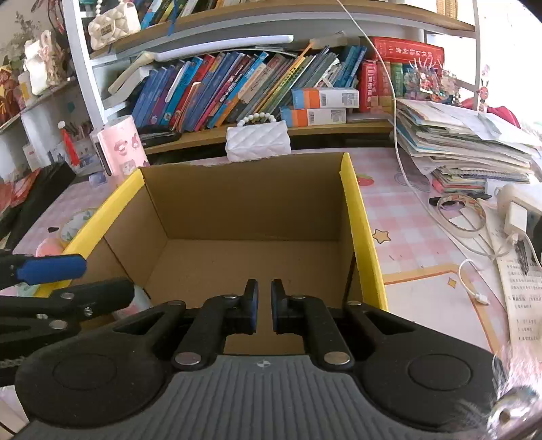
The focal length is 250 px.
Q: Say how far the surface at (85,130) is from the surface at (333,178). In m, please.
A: 0.863m
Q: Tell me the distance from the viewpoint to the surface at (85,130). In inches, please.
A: 26.9in
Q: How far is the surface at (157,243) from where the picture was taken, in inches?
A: 12.5in
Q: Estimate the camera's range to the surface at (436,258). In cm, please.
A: 25.3cm
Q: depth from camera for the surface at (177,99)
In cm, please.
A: 54.6cm
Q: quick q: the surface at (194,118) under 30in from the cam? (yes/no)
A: Yes
